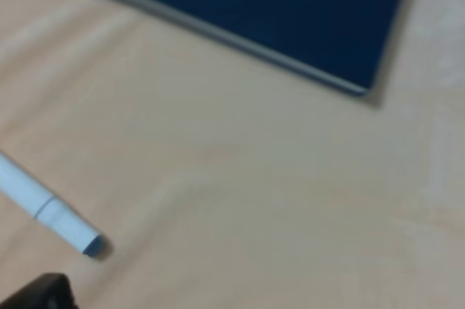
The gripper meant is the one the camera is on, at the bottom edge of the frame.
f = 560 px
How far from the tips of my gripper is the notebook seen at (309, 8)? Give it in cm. approx. 26.5 centimetres
